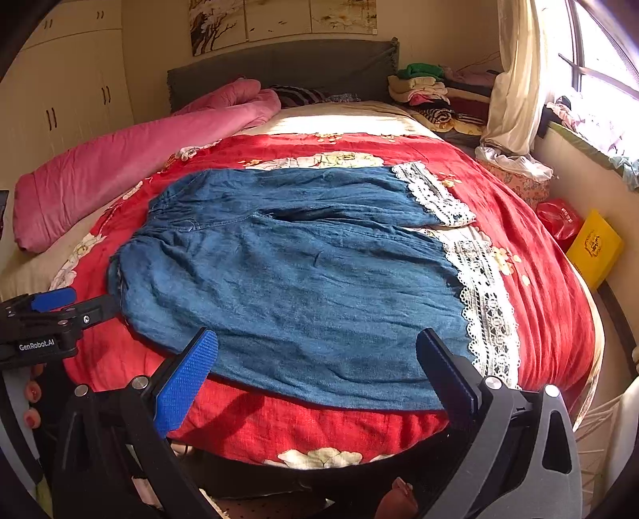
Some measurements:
What depth does the camera see the point at <273, 162> at?
Approximately 49.1 cm.
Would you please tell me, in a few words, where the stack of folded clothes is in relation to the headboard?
Beside its right end
Check whether the distance from the camera to the pink quilt near <132, 160> is below 30 cm.
No.
What is the direct line distance between the pink quilt near <132, 160> and the point at <213, 387>?
Approximately 72.2 cm.
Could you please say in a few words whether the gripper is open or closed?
The gripper is open
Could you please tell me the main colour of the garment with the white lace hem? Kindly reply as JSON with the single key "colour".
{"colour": "blue"}
